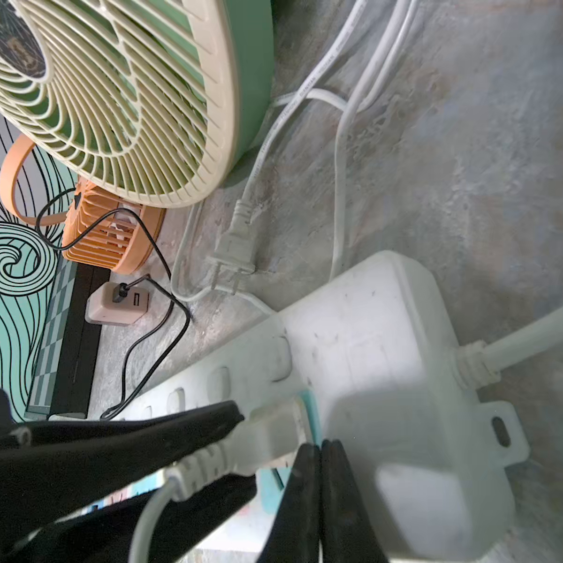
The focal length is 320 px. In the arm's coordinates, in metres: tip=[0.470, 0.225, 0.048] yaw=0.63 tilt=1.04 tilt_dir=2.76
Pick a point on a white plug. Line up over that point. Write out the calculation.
White plug: at (266, 436)
Going straight down, the gripper lands at: (317, 457)
Offset right in the picture ≈ -0.021 m
Offset up in the picture ≈ 0.005 m
Picture right, in the arm's axes = (cos(yaw), sin(yaw)) = (cos(0.63), sin(0.63)) = (0.808, 0.589)
Picture up, in the arm's axes = (-sin(yaw), cos(yaw)) = (-0.589, 0.808)
Move = offset right × picture right + offset up × picture up = -0.021 × (0.808, 0.589) + 0.005 × (-0.589, 0.808) = (-0.020, -0.008) m
Target = tip + move = (0.470, 0.225) + (-0.020, -0.008) = (0.450, 0.217) m
Length of the move = √((-0.020)² + (-0.008)²) = 0.022 m
Lined up to begin with (within 0.02 m)? 0.022 ≥ 0.02, so no
